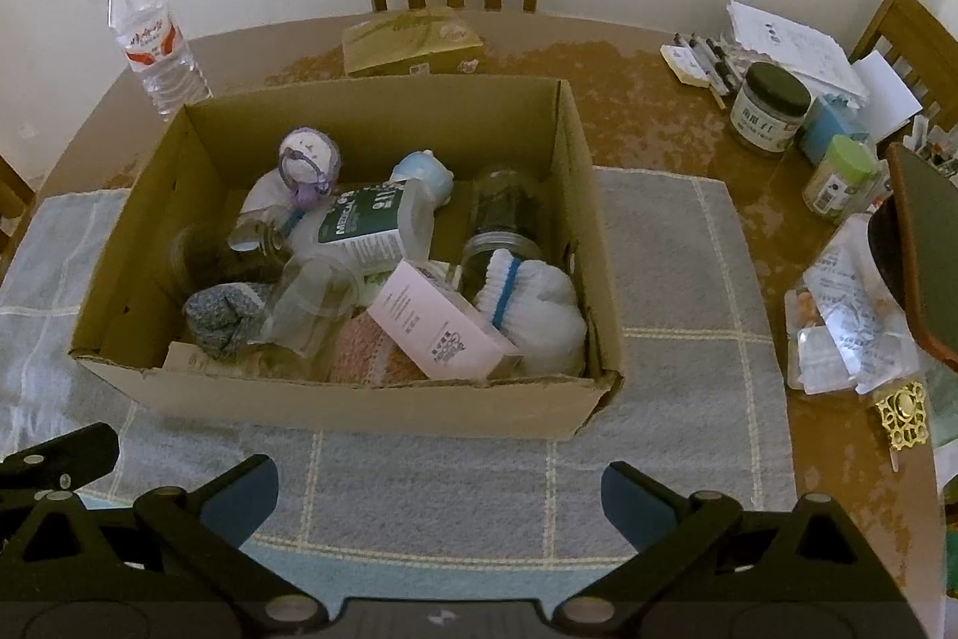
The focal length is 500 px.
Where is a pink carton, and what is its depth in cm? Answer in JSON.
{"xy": [441, 329], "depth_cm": 25.1}
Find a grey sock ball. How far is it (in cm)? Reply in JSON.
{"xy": [221, 315], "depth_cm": 27.5}
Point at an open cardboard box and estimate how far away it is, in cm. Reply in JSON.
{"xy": [351, 404], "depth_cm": 23.1}
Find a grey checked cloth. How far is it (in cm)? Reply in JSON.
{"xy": [681, 315], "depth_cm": 32.6}
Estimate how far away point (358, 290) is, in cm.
31.0
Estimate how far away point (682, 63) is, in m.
0.451
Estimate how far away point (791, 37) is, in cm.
68.4
